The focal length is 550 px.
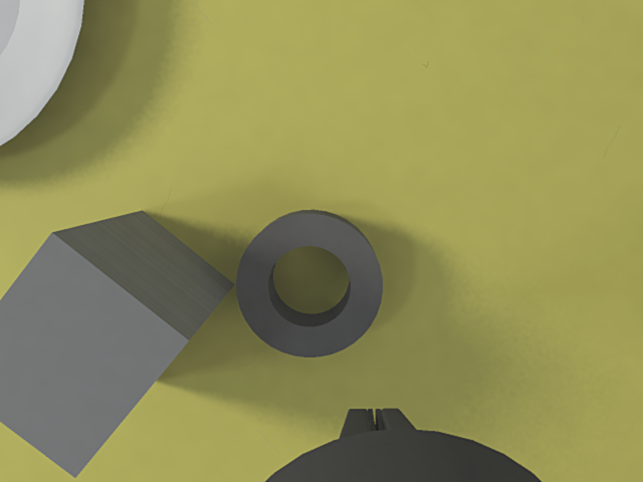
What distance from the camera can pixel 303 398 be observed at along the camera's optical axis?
24.0 cm

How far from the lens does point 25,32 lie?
21.4cm

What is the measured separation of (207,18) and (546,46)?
13.4 centimetres

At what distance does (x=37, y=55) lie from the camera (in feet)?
0.688

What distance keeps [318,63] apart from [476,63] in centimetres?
6.3

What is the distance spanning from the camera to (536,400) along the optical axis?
0.238 m

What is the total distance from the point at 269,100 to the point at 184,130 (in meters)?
0.037

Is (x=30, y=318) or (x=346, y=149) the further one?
(x=346, y=149)

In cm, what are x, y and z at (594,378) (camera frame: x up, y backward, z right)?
(-5.8, -23.6, 11.6)

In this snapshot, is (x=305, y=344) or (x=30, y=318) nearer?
(x=30, y=318)

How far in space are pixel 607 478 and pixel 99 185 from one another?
25.2 centimetres

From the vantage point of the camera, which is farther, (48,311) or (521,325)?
(521,325)

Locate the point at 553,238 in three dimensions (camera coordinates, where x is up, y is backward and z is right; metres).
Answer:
(0.001, -0.228, 0.095)

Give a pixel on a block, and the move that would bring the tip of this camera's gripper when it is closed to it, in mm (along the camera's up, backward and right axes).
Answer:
(96,330), offset (24, -10, -79)

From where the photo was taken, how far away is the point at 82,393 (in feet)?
0.533

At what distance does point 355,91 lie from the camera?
22.2 centimetres

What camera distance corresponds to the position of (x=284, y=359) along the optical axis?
23.8 cm

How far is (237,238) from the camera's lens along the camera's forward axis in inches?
9.09
